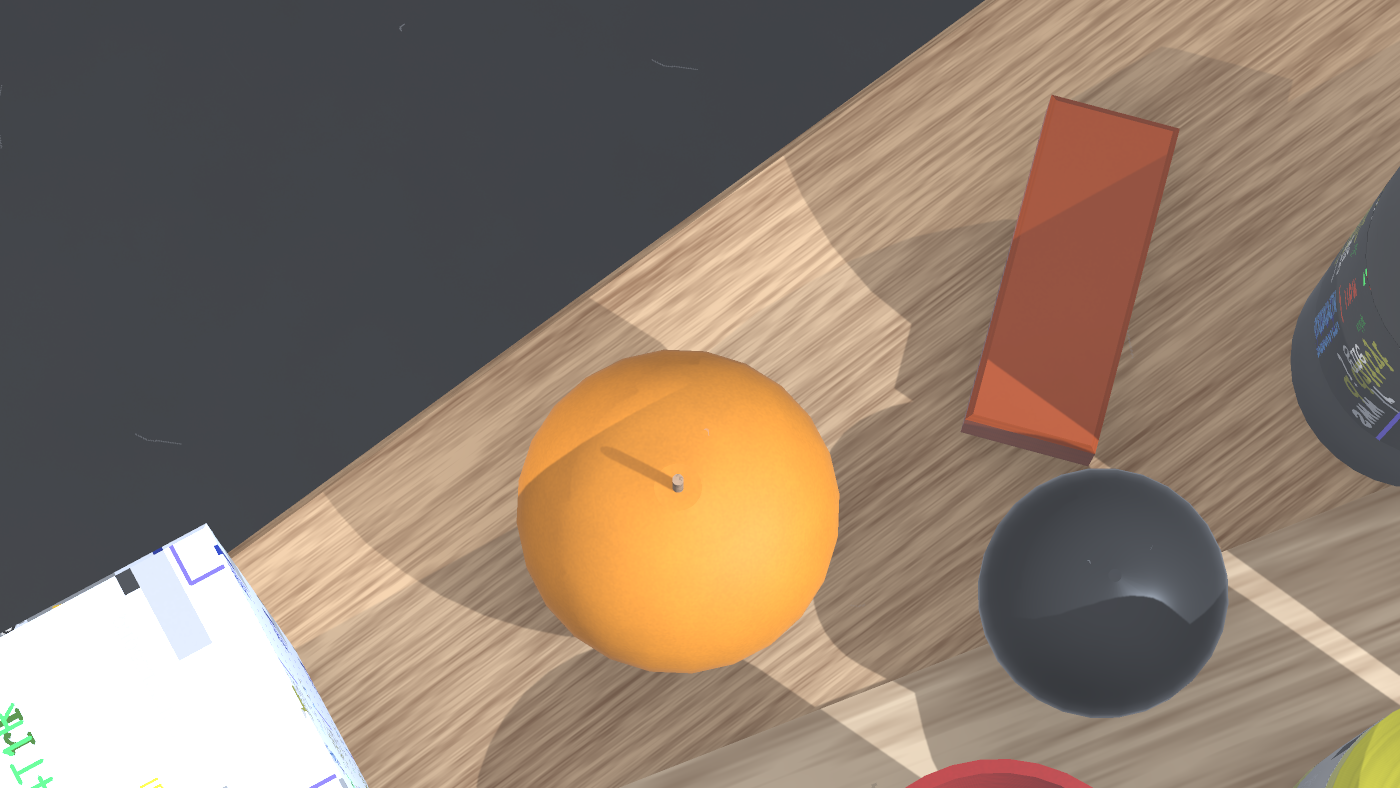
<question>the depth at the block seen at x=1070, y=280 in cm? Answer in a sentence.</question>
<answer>The block seen at x=1070, y=280 sits 100.9 cm from the camera.</answer>
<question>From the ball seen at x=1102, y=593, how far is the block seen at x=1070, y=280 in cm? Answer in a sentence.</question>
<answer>Taking depth into account, the ball seen at x=1102, y=593 and the block seen at x=1070, y=280 are 8.7 cm apart.</answer>
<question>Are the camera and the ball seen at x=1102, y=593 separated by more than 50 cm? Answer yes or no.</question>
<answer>Yes.</answer>
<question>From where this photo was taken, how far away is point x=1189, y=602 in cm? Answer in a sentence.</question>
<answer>The camera's distance to point x=1189, y=602 comes out to 96.3 cm.</answer>
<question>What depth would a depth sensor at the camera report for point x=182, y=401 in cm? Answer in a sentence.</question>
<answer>Seen from the camera, point x=182, y=401 lies at a depth of 180.5 cm.</answer>
